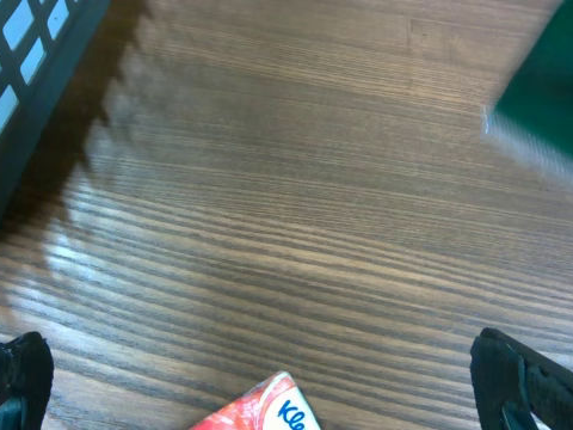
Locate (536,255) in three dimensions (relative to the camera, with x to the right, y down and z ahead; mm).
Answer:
(155, 25, 245)

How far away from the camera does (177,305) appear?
0.669 feet

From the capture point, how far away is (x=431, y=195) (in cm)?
25.7

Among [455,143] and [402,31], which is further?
[402,31]

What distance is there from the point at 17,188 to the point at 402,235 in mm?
234

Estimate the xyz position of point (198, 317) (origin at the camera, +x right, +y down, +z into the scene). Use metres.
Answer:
(-0.046, 0.054, 0.203)

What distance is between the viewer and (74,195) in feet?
0.741

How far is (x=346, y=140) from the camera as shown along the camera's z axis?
0.885 ft

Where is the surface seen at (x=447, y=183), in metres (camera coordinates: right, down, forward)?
(0.107, -0.021, 0.262)

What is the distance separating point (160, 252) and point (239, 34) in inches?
7.63

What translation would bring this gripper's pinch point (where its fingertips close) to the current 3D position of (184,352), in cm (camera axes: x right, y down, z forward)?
(-4.7, 3.6, 9.8)

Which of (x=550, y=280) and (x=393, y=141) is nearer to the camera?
(x=550, y=280)

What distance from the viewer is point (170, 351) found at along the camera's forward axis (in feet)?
0.632

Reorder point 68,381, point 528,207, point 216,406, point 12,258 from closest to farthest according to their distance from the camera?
point 68,381 → point 216,406 → point 12,258 → point 528,207

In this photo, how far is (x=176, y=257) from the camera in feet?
0.709

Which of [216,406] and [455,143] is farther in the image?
[455,143]

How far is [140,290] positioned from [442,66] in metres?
0.285

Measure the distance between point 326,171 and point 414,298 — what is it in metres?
0.095

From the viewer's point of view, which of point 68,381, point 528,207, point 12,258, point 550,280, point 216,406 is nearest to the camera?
point 68,381

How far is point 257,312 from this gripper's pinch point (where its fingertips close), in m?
0.114

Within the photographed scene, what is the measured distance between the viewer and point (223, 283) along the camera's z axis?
21.2 cm

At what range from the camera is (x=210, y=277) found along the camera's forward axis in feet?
0.699

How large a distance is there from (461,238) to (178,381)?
0.184 metres

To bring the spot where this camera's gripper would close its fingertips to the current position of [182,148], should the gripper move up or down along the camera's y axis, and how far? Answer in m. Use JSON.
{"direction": "up", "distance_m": 0.077}

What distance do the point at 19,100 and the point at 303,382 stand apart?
0.208m

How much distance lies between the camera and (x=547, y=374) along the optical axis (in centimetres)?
7.1

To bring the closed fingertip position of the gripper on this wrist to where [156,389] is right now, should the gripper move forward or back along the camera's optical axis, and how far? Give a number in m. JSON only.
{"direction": "forward", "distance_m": 0.089}
